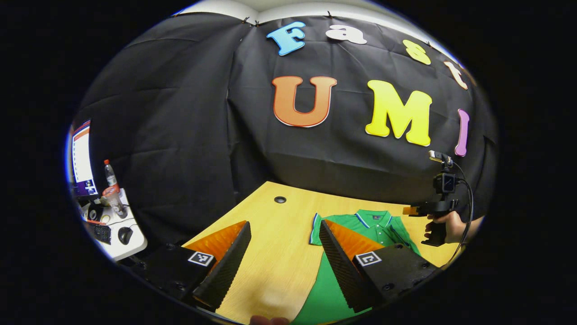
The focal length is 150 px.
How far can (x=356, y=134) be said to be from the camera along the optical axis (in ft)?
1.774

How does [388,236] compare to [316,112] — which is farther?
[316,112]

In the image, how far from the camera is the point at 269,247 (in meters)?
0.327

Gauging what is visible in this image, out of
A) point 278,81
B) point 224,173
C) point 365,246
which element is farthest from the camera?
point 224,173

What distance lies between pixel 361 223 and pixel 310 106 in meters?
0.577

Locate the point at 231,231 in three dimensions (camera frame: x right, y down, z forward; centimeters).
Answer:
(-5.3, 7.2, 11.6)

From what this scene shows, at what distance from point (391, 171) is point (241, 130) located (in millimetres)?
743

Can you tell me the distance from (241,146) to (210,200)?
1.241ft

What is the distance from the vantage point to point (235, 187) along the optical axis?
79.2 cm

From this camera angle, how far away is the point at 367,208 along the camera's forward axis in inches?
20.86

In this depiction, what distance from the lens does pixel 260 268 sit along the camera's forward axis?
250mm

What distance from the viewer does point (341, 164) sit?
0.593 m

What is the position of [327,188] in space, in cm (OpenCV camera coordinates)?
(19.0, 12.6, 65.3)

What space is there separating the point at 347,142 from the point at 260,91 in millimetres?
492

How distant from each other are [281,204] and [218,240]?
0.469 m

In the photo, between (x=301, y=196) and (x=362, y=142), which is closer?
(x=362, y=142)

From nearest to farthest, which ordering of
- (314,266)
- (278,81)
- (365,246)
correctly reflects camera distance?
(365,246), (314,266), (278,81)

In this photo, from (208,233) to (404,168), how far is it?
79.2cm

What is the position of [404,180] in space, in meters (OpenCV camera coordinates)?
(0.534, 0.078, 0.496)

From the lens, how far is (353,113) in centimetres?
52.2

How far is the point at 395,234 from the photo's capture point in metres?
0.331

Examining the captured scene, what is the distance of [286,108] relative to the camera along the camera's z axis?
61.7 centimetres
